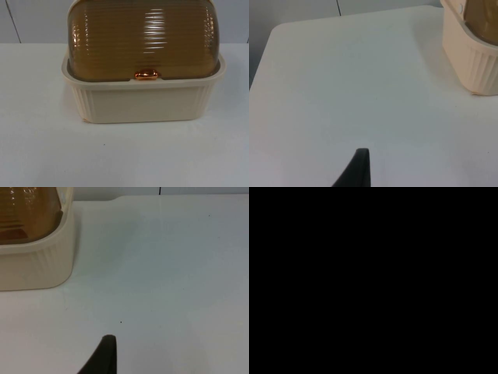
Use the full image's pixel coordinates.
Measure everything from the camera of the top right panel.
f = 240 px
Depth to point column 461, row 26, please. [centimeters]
Approximately 44.4 cm
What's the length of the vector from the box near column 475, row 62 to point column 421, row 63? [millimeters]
Approximately 148 mm
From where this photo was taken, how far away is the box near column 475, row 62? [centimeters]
Approximately 44.1 cm
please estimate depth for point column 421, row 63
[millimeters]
Approximately 568 mm
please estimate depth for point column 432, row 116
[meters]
Approximately 0.463 m
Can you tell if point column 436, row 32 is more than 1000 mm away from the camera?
Nope
